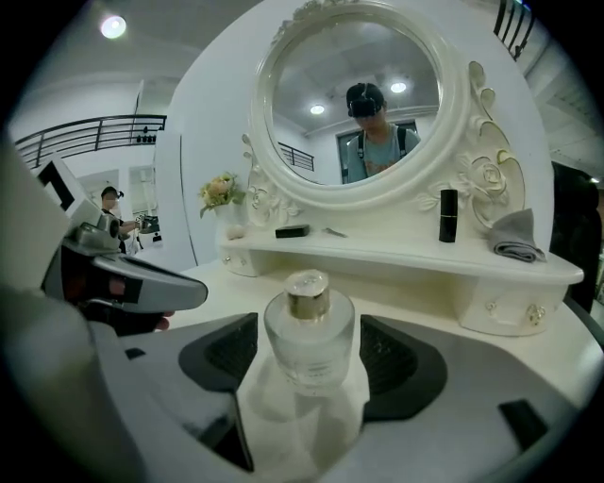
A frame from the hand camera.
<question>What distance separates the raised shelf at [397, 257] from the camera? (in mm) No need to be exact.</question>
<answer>Roughly 141 mm.</answer>
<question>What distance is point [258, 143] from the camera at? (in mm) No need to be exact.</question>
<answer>Point [258, 143] sits about 355 mm away.</answer>
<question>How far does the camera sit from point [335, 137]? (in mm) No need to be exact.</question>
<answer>2131 mm, roughly.</answer>
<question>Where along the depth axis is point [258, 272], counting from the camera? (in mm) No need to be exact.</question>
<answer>Estimated at 334 mm.</answer>
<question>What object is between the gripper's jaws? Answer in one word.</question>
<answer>Bottle</answer>
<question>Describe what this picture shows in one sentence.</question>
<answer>A gripper is positioned around a clear glass bottle on a white dressing table with an ornate round mirror, which reflects a person wearing a dark cap.</answer>
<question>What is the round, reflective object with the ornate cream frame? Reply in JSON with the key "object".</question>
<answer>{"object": "mirror"}</answer>
